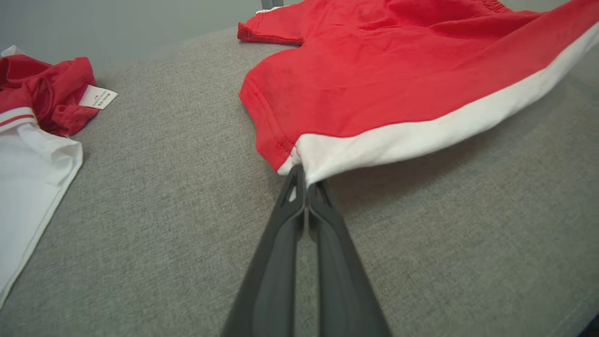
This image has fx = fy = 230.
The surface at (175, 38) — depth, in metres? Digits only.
0.541

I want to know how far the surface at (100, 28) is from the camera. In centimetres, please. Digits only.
45.0

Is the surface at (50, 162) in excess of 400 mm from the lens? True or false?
False.

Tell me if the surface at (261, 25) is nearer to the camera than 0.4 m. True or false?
True.

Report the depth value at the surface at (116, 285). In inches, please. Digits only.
4.5

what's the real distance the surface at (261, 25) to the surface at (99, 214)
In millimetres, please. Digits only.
240

